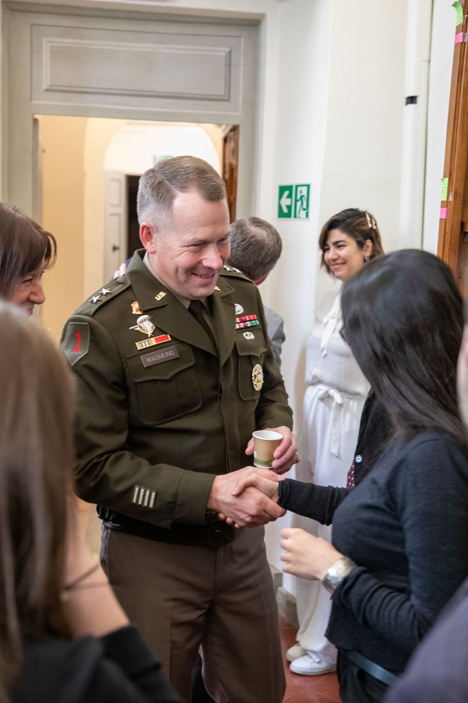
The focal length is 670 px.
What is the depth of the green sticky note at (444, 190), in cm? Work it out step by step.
Endpoints: (444, 177), (443, 201)
Physical span ≈ 8.6 cm
Apparent span = √((444 − 443)² + (201 − 177)²) = 24 px
Depth = focal length × physical span ÷ apparent span = 670 × 8.6 ÷ 24 = 240.1 cm
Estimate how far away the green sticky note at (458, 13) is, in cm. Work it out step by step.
Endpoints: (456, 1), (460, 24)
Physical span ≈ 8.1 cm
Apparent span = √((460 − 456)² + (24 − 1)²) = 23 px
Depth = focal length × physical span ÷ apparent span = 670 × 8.1 ÷ 23 = 236.0 cm
